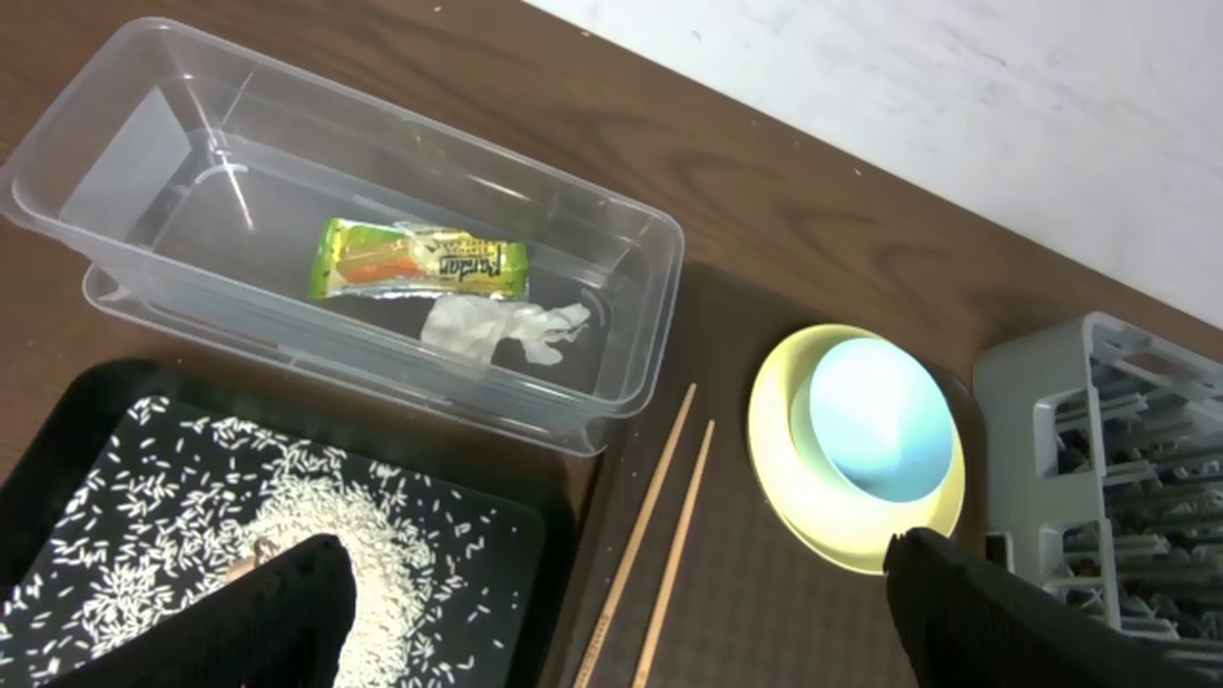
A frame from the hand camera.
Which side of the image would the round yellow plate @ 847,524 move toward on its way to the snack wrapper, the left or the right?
left
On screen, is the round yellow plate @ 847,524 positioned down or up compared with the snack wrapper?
down
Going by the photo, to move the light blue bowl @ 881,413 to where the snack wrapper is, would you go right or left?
left
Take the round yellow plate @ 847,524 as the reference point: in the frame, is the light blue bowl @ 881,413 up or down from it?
up
